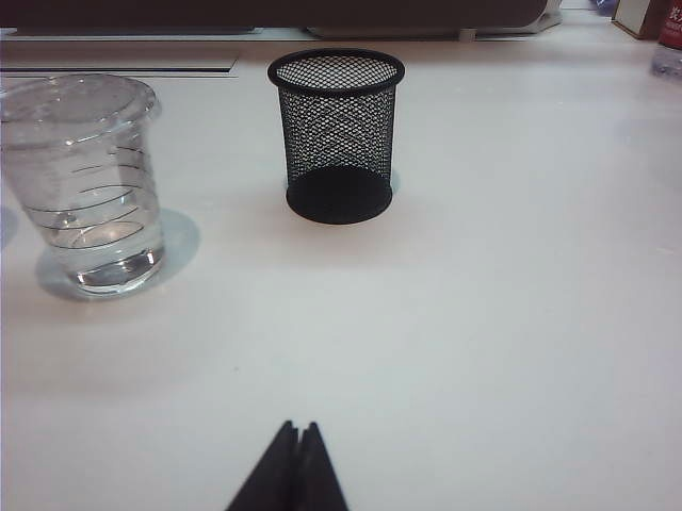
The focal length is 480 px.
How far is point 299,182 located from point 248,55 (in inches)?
15.11

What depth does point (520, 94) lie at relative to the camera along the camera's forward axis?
0.547 meters

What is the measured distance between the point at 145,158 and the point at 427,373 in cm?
19.3

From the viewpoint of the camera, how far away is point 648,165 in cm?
42.0

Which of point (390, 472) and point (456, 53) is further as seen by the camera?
point (456, 53)

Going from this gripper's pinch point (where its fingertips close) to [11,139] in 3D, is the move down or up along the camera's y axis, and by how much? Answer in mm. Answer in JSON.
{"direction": "up", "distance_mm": 90}

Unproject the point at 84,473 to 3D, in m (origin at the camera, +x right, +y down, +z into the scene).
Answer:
(-0.112, 0.094, 0.207)

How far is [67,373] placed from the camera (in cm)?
24.8

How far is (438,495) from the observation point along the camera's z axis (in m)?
0.201

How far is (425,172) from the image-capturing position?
40.9cm

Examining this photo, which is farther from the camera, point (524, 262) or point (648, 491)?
point (524, 262)

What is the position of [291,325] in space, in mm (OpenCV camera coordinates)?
(-32, 40, 274)

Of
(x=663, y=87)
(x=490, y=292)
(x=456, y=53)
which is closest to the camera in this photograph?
(x=490, y=292)

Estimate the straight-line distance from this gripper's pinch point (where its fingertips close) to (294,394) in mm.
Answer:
147

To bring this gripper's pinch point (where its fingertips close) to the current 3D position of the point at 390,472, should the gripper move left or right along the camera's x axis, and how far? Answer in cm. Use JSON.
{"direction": "right", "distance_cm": 2.7}

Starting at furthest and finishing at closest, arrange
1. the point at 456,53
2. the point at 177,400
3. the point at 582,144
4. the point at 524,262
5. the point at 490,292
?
the point at 456,53
the point at 582,144
the point at 524,262
the point at 490,292
the point at 177,400

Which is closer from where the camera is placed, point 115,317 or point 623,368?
point 623,368

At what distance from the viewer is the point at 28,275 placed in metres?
0.307

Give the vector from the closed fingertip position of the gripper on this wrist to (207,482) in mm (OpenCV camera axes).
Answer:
(-50, 59, 109)

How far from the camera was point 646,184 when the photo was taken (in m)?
0.395

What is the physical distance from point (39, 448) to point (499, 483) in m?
0.201

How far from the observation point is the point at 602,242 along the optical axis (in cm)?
33.5

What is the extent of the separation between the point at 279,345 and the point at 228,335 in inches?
1.17

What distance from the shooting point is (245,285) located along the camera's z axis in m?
0.300

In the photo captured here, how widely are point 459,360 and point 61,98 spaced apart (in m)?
0.246

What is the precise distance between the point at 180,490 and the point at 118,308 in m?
0.124

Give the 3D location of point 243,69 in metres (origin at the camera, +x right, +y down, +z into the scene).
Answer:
(-0.130, -0.231, 0.610)
